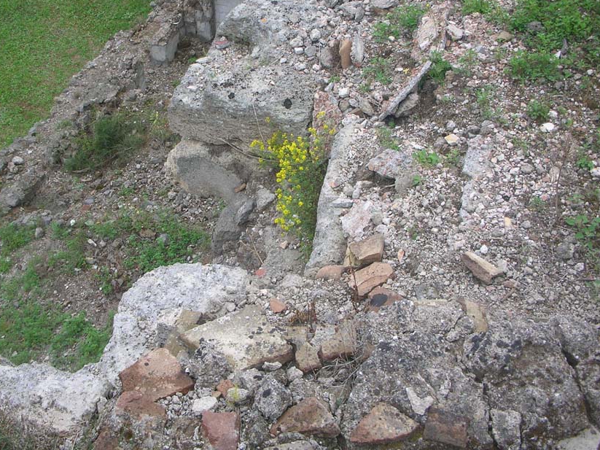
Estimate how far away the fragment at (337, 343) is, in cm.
255.0
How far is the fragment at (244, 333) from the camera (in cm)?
251.8
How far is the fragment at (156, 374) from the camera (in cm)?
241.4
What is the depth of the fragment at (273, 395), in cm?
217.3
